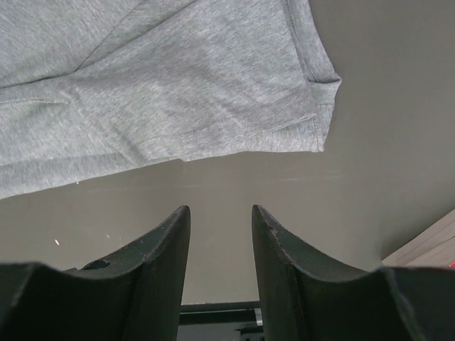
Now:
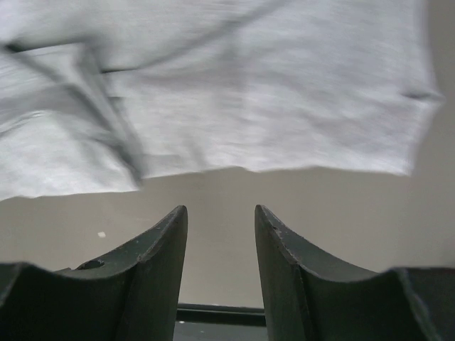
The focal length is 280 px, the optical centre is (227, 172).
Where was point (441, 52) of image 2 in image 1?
[334, 41]
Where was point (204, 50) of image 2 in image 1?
[127, 51]
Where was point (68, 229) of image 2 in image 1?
[20, 238]
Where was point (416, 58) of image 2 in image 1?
[313, 47]
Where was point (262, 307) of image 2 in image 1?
[223, 300]
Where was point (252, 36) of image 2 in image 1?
[168, 36]
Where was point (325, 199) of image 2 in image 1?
[262, 184]
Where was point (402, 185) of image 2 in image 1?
[328, 165]
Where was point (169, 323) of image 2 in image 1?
on the gripper
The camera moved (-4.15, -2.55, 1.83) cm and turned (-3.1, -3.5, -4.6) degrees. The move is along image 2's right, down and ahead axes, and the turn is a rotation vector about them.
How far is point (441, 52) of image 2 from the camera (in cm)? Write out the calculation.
Same point in image 1: (334, 41)
Lens distortion: small
With the camera's turn undone = (334, 41) rotated by (3.1, 3.5, 4.6) degrees = (369, 28)
Shift in x = 369 - 441 = -72 px
Pixels from centre = 369 - 227 = 142 px
Depth = (focal length * move right - pixels from centre * move ahead) / shift = (280 * (-4.15) - 142 * 1.83) / (-72) = (-1162 - 259.86) / (-72) = -1421.86 / (-72) = 19.7 cm
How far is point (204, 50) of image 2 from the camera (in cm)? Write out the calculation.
Same point in image 1: (127, 51)
Lens distortion: small
With the camera's turn undone = (127, 51) rotated by (3.1, 3.5, 4.6) degrees = (154, 28)
Shift in x = 154 - 204 = -50 px
Pixels from centre = 154 - 227 = -73 px
Depth = (focal length * move right - pixels from centre * move ahead) / shift = (280 * (-4.15) - (-73) * 1.83) / (-50) = (-1162 - (-133.59)) / (-50) = -1028.41 / (-50) = 20.6 cm
